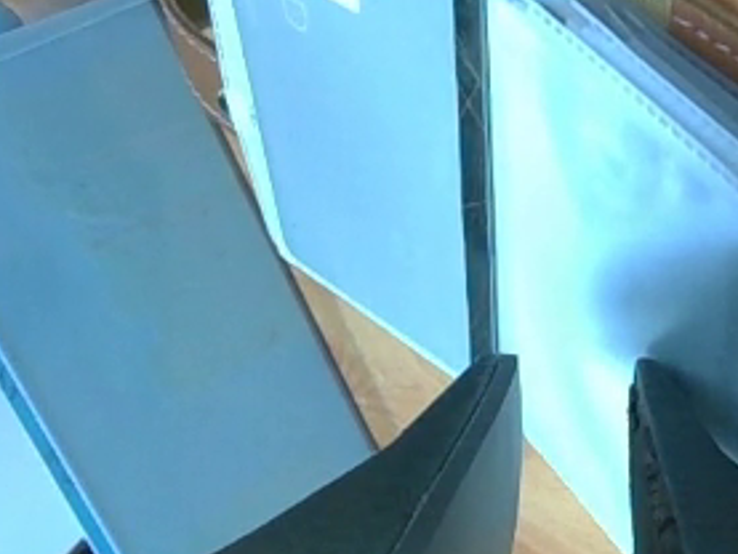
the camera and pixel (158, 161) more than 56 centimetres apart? no
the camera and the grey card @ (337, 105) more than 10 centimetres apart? yes
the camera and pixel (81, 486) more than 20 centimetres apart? yes
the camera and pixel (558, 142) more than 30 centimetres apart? no
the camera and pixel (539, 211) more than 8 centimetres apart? yes
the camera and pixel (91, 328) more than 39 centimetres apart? no
